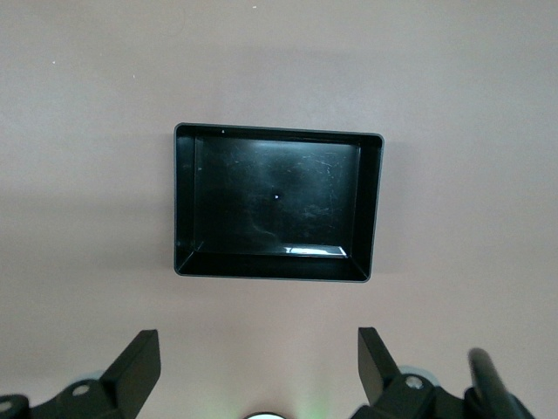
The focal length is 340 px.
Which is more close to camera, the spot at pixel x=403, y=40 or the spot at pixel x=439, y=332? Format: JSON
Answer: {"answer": "spot at pixel x=403, y=40"}
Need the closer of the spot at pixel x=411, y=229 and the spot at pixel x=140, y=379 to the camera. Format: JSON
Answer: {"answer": "spot at pixel x=140, y=379"}
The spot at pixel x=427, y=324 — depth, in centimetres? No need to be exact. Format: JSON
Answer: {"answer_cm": 68}
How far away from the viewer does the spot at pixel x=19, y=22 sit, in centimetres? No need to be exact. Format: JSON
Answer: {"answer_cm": 57}
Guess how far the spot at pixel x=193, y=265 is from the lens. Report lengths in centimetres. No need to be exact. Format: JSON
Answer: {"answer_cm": 58}
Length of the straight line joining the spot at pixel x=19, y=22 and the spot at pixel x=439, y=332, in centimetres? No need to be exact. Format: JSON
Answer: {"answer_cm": 96}
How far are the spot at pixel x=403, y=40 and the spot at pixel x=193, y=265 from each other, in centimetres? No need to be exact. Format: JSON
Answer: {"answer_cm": 53}
